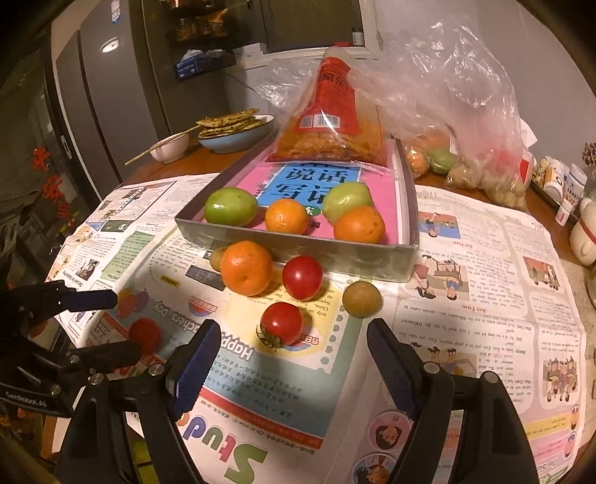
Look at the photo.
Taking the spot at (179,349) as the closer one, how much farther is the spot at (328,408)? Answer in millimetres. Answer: 32
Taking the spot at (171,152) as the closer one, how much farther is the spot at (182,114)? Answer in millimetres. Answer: 376
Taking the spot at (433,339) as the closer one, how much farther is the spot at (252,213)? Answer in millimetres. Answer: 81
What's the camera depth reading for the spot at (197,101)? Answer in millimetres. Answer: 894
